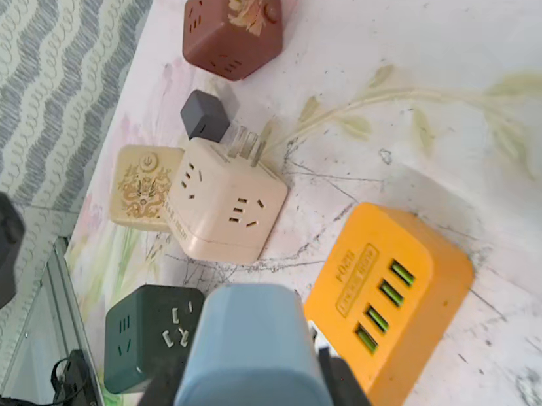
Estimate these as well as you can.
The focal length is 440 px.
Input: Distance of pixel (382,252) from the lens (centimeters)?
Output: That's 20 cm.
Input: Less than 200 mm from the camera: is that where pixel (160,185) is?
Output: no
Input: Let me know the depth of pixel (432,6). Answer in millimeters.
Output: That's 230 mm.
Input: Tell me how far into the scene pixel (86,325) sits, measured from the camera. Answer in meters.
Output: Roughly 0.52 m.
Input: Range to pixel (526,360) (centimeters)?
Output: Roughly 18 cm.
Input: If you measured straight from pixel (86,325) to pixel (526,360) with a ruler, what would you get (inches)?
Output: About 18 in apart.
